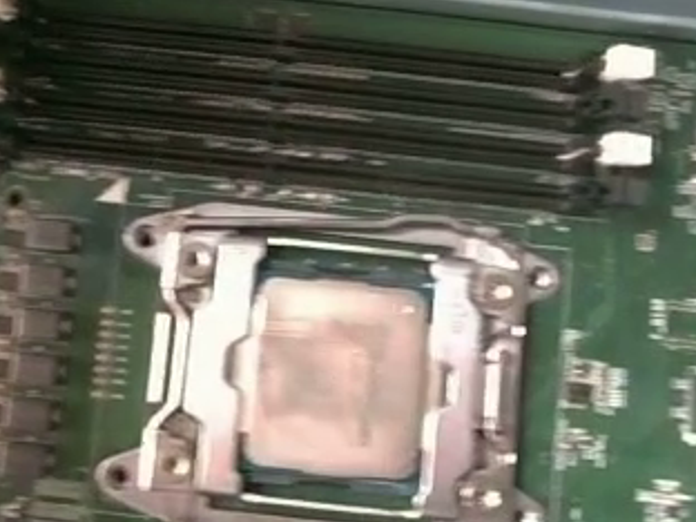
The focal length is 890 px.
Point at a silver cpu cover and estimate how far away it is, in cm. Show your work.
Location: (333, 382)
Opposite edges: (151, 367), (518, 392)
Size in the image = √((518 − 151)² + (392 − 367)²) = 368 px
Real size ≈ 8.4 cm
Distance = focal length × real size ÷ size in the image = 890 × 8.4 ÷ 368 = 20.3 cm
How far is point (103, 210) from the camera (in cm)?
21.1
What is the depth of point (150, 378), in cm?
20.5
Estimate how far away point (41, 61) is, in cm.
21.1
